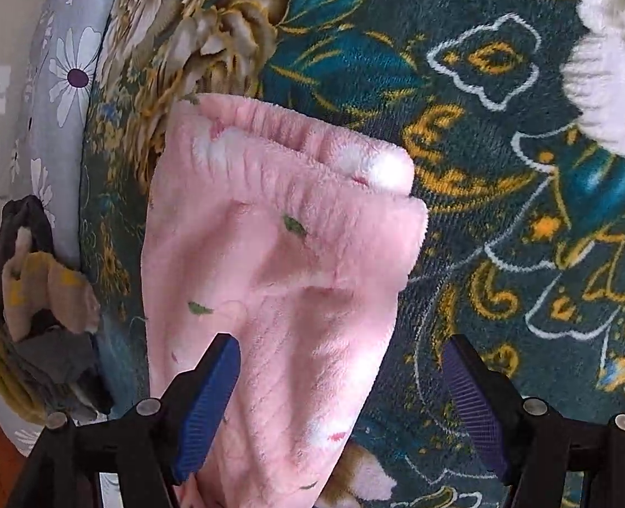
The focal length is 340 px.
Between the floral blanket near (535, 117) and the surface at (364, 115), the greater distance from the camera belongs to the surface at (364, 115).
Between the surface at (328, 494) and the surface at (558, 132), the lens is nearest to the surface at (558, 132).
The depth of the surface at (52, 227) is 46.3 cm.
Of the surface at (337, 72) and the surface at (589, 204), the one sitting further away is the surface at (337, 72).
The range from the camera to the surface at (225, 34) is 22.6 cm.
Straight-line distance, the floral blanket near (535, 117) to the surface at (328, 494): 30.4 cm.
